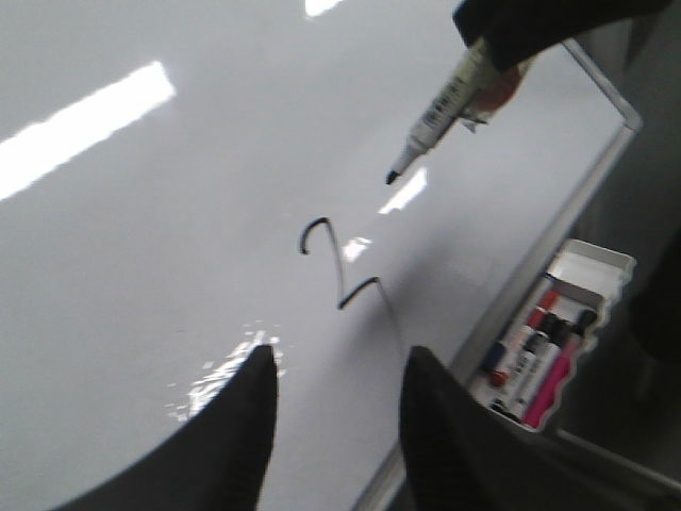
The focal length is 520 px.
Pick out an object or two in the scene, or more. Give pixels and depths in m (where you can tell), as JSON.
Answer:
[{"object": "white tray", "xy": [580, 272]}, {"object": "marker", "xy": [442, 106], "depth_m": 0.226}, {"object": "stroke", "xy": [356, 290], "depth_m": 0.357}]

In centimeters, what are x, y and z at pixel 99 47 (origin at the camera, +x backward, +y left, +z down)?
(-32.4, 14.8, -11.4)

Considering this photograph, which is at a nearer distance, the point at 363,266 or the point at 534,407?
the point at 363,266

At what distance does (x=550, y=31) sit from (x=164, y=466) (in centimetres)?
19.5

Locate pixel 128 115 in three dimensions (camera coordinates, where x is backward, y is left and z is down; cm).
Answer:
(-31.9, 12.9, -7.2)

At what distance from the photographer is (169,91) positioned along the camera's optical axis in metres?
0.336

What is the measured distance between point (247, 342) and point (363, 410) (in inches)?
3.41

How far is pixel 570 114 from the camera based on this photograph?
54.1cm

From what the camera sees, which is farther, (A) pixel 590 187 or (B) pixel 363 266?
(A) pixel 590 187

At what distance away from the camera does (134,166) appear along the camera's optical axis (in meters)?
0.311

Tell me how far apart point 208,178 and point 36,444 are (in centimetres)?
16.8

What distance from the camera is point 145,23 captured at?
34.2 centimetres

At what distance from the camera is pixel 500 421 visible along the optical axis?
0.277ft

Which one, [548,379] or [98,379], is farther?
[548,379]

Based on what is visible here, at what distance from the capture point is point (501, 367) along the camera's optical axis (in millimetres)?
544

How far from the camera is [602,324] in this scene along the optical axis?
1.899 feet

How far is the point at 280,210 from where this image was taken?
1.139 ft

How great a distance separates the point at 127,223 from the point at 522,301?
306 mm
